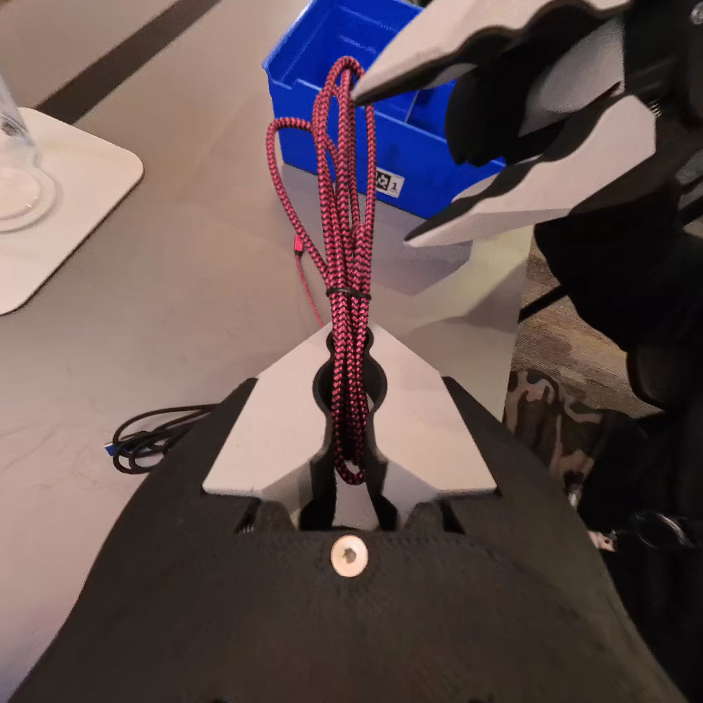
Estimate the camera's range to the point at 534,506. In inches, please.
Maybe 2.4 inches.
Estimate the camera's range to the point at 598,524. In inches, please.
Maybe 10.7 inches.
Estimate the camera's range to the point at 255,226. In inches, please.
Maybe 13.4 inches.
Estimate the camera's range to the point at 60,234. In inches, please.
Maybe 11.5 inches.
Estimate the camera's range to the point at 524,427. In inches, please.
Maybe 13.9 inches.
Estimate the camera's range to the point at 466,235. In inches, please.
Maybe 4.3 inches.
distance camera the point at 28,6
In inches, please.
That's 15.2 inches.
Let me check the distance from the point at 598,524 to the point at 255,226. In inches, please.
roughly 18.1 inches
